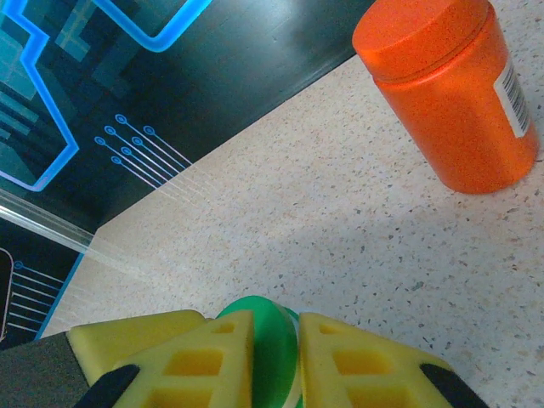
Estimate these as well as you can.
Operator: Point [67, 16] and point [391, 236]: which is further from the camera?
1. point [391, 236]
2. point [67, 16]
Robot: 2
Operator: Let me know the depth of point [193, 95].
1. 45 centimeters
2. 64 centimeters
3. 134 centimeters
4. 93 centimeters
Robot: 1
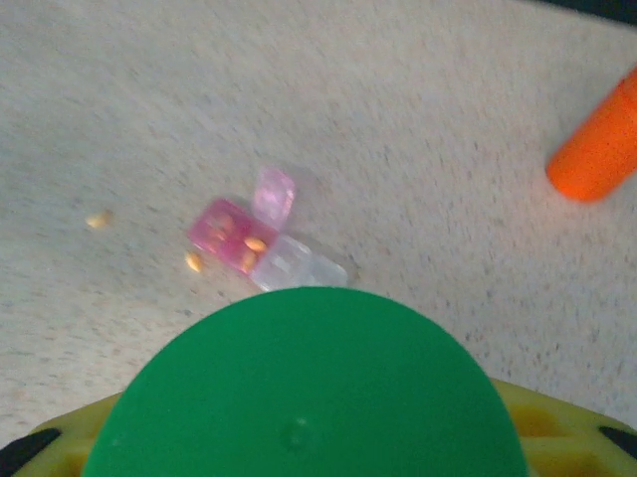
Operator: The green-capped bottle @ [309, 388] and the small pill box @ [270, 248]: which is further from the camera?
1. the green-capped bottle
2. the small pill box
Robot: 2
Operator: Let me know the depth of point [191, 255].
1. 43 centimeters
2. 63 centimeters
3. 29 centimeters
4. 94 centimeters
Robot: 3
